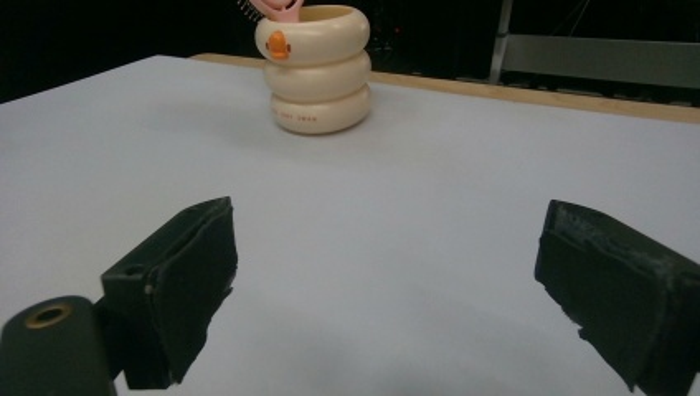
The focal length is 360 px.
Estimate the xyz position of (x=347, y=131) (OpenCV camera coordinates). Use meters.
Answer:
(-0.002, -0.064, 0.346)

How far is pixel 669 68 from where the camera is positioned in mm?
1266

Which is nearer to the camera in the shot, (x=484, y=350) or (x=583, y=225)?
(x=583, y=225)

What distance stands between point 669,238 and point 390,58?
186.7cm

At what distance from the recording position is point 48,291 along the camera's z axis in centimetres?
20.6

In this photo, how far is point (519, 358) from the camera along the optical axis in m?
0.157

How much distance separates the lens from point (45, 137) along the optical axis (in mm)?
379

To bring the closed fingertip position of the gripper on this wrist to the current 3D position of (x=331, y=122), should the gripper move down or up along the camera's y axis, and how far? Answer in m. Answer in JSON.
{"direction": "up", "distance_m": 0.075}

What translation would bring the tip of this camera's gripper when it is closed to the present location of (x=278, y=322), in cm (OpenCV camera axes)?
(-4.5, 5.6, 6.8)

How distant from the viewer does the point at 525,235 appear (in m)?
0.217

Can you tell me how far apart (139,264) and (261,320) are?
0.428 ft

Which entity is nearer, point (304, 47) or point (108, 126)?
point (304, 47)

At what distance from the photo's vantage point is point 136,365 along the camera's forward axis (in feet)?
0.209

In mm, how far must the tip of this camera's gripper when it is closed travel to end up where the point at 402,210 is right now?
135

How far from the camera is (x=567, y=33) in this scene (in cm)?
161.0

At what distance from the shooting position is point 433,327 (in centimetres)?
17.2

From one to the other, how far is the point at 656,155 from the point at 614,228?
0.277 m

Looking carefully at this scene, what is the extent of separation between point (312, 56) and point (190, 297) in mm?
264

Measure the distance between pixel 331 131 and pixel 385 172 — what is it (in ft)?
0.273

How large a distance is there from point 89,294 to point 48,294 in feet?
0.083

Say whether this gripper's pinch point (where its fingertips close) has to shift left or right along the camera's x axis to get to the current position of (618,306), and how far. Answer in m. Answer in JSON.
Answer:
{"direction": "right", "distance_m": 0.042}

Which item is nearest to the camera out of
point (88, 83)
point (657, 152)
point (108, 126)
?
point (657, 152)

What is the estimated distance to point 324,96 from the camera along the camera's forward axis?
31.7 centimetres

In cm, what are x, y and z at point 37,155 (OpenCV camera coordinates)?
(-30.4, -4.1, 34.7)

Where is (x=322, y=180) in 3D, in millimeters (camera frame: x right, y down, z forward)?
(-21, -13, 280)

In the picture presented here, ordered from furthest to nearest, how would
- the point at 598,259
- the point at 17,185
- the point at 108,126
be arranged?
the point at 108,126 > the point at 17,185 > the point at 598,259

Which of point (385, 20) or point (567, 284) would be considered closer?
point (567, 284)
